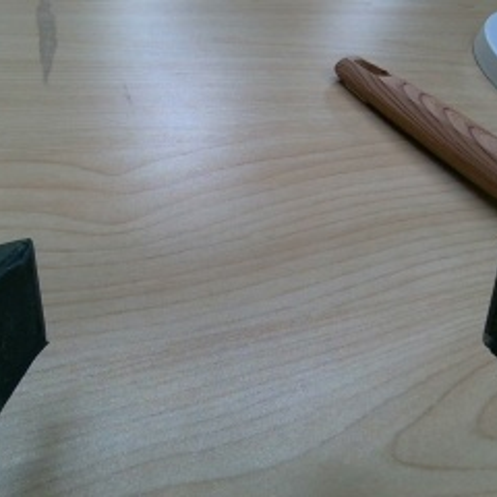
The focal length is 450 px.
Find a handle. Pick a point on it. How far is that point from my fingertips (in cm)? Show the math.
Where the fingertips would meet: pixel (257, 256), depth ≈ 11.2 cm
Handle: pixel (489, 162), depth ≈ 18.2 cm
Forward = object depth − fingertip depth = 18.2 − 11.2 = 7.0 cm
Right of the fingertips ≈ 10.1 cm
Down from the fingertips ≈ -3.7 cm
Straight-line distance = √(forward² + right² + down²) = √(7.0² + 10.1² + (-3.7)²) = 12.8 cm
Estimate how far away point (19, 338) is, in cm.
7.7
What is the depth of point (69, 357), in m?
0.12
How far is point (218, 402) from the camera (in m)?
0.12
